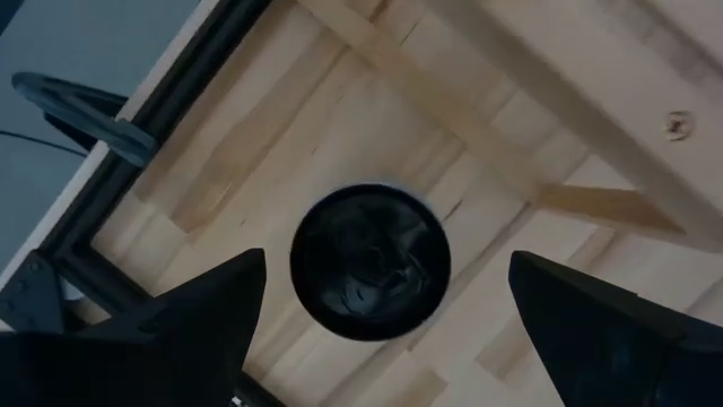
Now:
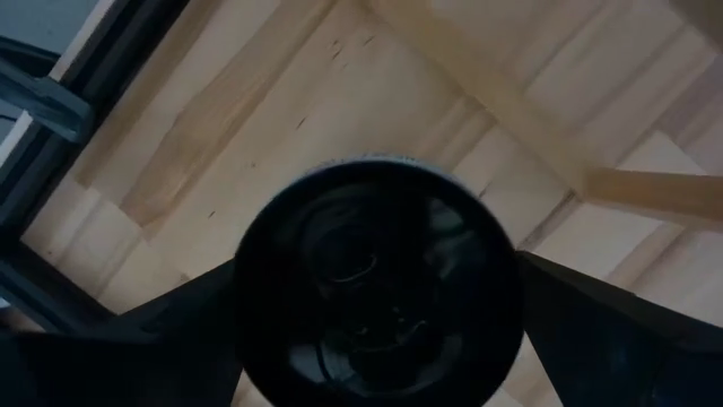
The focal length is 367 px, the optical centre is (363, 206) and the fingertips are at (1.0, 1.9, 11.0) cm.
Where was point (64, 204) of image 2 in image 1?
[126, 216]
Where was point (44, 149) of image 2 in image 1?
[115, 172]
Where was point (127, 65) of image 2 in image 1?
[181, 106]
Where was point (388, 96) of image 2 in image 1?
[382, 129]
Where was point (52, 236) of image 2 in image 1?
[115, 241]
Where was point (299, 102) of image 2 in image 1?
[313, 133]
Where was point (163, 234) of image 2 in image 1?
[204, 238]
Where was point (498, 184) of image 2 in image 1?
[471, 197]
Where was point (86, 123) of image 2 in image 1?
[150, 152]
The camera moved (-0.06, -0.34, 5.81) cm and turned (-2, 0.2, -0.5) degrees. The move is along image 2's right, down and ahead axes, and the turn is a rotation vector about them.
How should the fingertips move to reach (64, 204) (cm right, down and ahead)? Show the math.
In image 1: (126, 216)
Lens distortion: small
Without the rotation = (126, 216) rotated by (2, -0.2, 0.5) degrees = (124, 201)
Disparity in x = 124 − 64 = 60 px
Pixels from centre = 124 − 363 = -239 px
Depth = (focal length × move right − pixels from centre × move ahead) / disparity = (367 × (-0.06) − (-239) × 5.81) / 60 = (-22.02 − (-1388.59)) / 60 = 1366.57 / 60 = 22.8 cm
Right of the camera ≈ -18.8 cm
Down from the camera ≈ -0.2 cm
Offset = (right, down, depth) − fingertips = (-18.8, -0.2, 22.8) − (1.0, 1.9, 11.0) = (-19.8, -2.1, 11.8) cm
Between the fingers? no
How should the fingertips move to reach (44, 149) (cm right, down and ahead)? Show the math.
In image 1: (115, 172)
Lens distortion: small
Without the rotation = (115, 172) rotated by (2, -0.2, 0.5) degrees = (113, 157)
Disparity in x = 113 − 44 = 69 px
Pixels from centre = 113 − 363 = -250 px
Depth = (focal length × move right − pixels from centre × move ahead) / disparity = (367 × (-0.06) − (-250) × 5.81) / 69 = (-22.02 − (-1452.5)) / 69 = 1430.48 / 69 = 20.7 cm
Right of the camera ≈ -18.3 cm
Down from the camera ≈ -3.3 cm
Offset = (right, down, depth) − fingertips = (-18.3, -3.3, 20.7) − (1.0, 1.9, 11.0) = (-19.3, -5.2, 9.7) cm
Between the fingers? no
